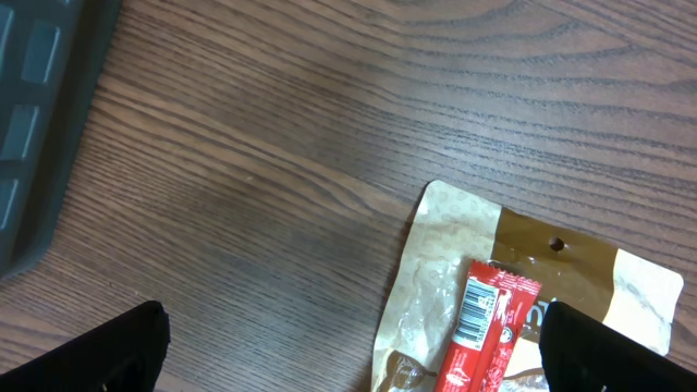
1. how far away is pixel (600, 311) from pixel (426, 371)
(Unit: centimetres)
9.8
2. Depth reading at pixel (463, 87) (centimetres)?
19.2
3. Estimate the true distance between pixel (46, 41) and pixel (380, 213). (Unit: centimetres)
17.4
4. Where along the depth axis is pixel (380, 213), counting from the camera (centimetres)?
20.2
